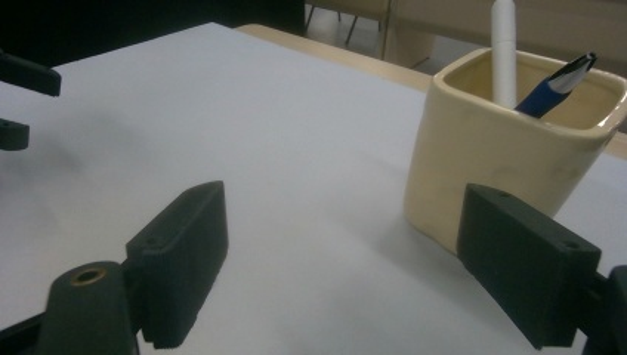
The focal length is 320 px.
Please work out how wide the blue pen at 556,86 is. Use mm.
11 mm, roughly.
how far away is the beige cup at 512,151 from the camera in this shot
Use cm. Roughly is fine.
15 cm.
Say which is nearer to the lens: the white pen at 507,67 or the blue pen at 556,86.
the blue pen
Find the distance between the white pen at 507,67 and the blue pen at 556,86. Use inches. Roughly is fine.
Close to 3 in.
